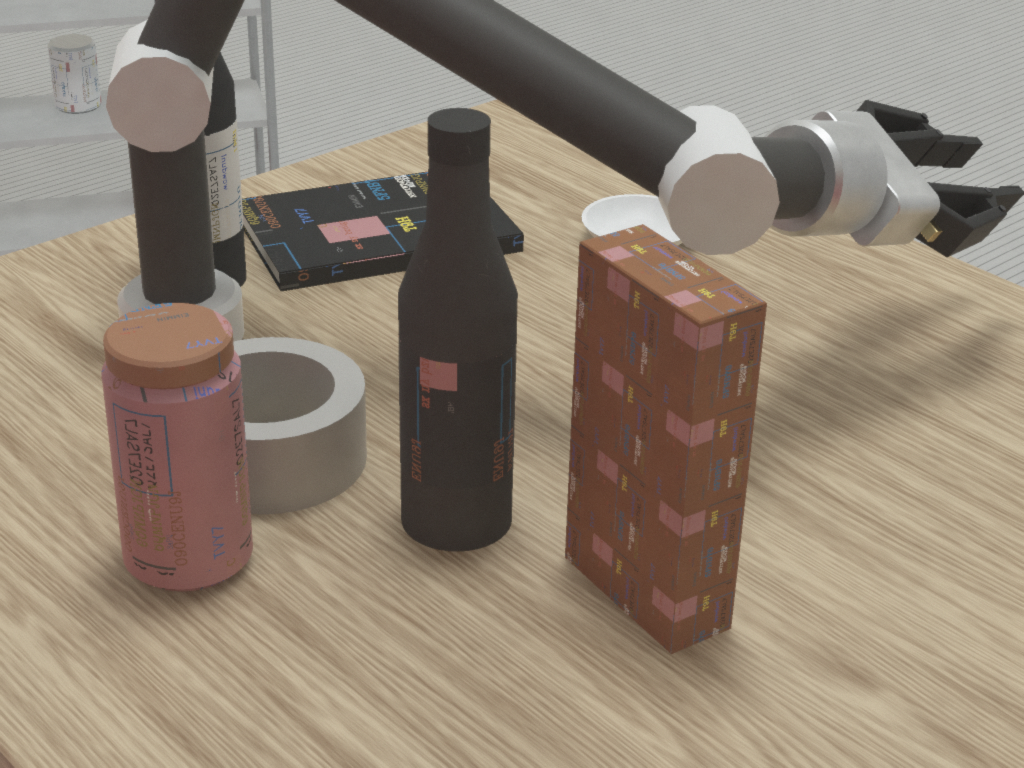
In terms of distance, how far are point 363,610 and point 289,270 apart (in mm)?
346

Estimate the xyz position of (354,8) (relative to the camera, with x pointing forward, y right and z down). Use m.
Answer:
(0.949, -0.085, -0.204)

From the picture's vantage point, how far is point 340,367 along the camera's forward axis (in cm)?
98.7

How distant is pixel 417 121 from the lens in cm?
379.5

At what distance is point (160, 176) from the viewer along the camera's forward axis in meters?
1.024

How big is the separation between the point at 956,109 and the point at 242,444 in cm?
331.7

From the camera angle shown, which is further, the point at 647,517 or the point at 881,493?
the point at 881,493

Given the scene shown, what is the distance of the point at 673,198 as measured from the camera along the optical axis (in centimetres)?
89.1

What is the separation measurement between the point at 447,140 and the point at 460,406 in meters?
0.137

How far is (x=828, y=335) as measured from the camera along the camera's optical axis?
3.700ft

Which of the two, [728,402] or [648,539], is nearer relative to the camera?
[728,402]

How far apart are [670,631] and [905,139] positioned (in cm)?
37.0

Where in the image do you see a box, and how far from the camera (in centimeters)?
[661,432], 80.7 centimeters

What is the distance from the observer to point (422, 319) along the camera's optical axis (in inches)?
33.65

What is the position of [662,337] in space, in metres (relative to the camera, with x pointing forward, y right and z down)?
(0.785, 0.067, -0.021)

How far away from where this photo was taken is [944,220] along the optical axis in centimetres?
101.7

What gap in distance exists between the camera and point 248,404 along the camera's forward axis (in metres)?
1.015

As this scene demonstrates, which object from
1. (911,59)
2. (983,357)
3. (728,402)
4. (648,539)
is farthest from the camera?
(911,59)

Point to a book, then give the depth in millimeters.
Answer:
(348, 230), 1211 millimeters
